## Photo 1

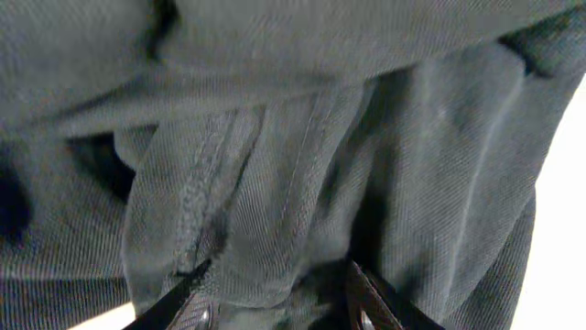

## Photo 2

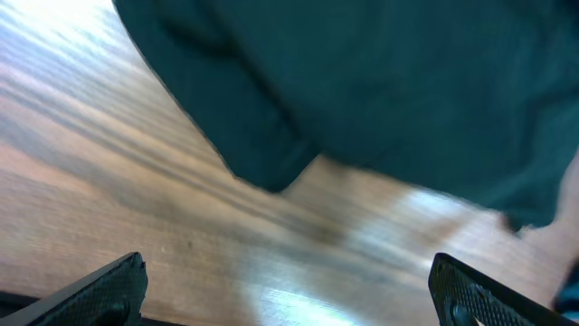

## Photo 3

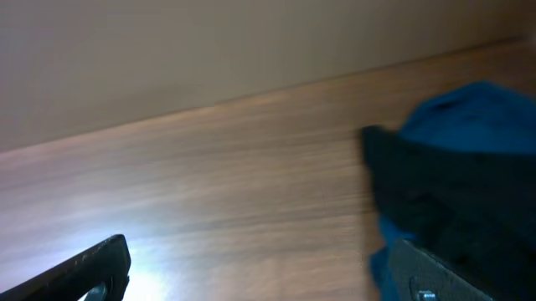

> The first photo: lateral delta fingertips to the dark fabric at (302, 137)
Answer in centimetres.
0.4 centimeters right.
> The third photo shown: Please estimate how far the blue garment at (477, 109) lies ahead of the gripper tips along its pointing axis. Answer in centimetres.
Roughly 27.6 centimeters.
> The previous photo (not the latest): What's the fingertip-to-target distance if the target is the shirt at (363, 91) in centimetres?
Roughly 18.1 centimeters.
